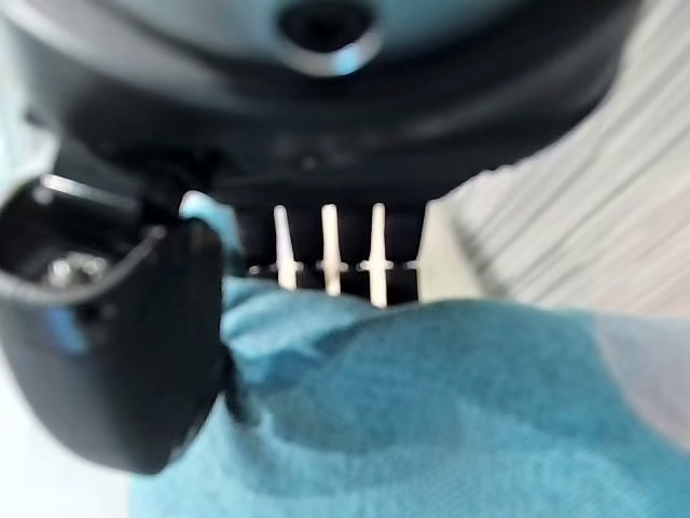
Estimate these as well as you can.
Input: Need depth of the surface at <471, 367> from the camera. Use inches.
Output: 4.3
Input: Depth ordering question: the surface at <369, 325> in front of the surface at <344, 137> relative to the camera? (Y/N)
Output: N
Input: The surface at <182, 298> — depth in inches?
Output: 3.1
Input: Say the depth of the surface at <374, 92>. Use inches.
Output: 2.4
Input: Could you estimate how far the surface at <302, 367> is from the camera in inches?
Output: 4.3
